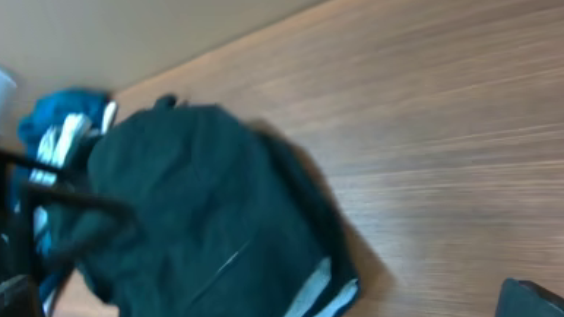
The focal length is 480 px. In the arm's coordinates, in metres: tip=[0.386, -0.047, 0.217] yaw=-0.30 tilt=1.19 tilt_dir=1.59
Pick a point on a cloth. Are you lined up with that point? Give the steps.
Cloth: pixel (224, 273)
Where the gripper would land, going straight down: below the image
Error right in the image ≈ -0.231 m
Error up in the image ≈ 0.117 m
Image right, in the arm's axes = (cos(yaw), sin(yaw)) = (cos(-0.30), sin(-0.30)) = (0.955, -0.296)
Image up, in the arm's axes = (-sin(yaw), cos(yaw)) = (0.296, 0.955)
Move = error right · image right + error up · image up = -0.231 · (0.955, -0.296) + 0.117 · (0.296, 0.955) = (-0.186, 0.180) m
New position = tip + move = (0.386, -0.047) + (-0.186, 0.180) = (0.200, 0.133) m
Distance to move = √((-0.186)² + 0.180²) = 0.259 m
Lined up (within 0.02 m)? 0.259 ≥ 0.02, so no
